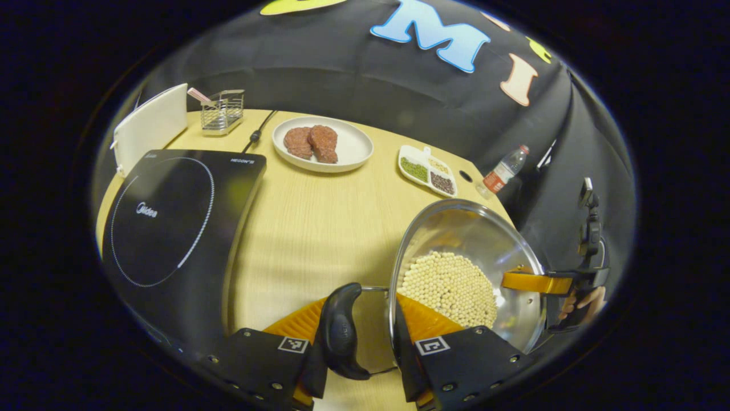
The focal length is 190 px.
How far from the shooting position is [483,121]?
0.54m

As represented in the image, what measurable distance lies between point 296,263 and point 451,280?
0.20 meters

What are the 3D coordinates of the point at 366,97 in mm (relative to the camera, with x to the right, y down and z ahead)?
(6, -405, 481)

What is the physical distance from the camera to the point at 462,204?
214 mm

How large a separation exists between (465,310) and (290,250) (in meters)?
0.25

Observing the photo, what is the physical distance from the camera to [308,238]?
8.89 inches

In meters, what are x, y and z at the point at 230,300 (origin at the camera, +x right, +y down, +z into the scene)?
(-0.147, 0.112, 0.133)

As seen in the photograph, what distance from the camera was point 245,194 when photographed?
0.575 feet

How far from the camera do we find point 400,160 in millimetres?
414

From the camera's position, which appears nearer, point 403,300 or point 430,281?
point 403,300

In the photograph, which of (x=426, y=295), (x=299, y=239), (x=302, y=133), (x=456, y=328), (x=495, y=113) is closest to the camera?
(x=456, y=328)

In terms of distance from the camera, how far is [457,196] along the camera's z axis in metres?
0.44

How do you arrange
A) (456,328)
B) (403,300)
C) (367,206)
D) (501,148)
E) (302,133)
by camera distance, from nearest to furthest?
(456,328)
(403,300)
(367,206)
(302,133)
(501,148)

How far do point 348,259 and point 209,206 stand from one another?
0.19m

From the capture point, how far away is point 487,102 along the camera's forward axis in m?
0.46

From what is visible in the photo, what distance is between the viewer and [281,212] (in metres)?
0.24

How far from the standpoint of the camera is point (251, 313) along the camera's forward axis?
135mm

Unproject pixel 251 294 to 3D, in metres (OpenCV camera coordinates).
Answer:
(-0.123, 0.104, 0.151)

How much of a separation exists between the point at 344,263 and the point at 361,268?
2.3 centimetres

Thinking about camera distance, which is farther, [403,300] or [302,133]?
[302,133]

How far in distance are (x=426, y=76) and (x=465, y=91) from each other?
160mm

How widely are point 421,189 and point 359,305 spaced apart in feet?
1.00

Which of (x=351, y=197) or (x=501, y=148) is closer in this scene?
(x=351, y=197)
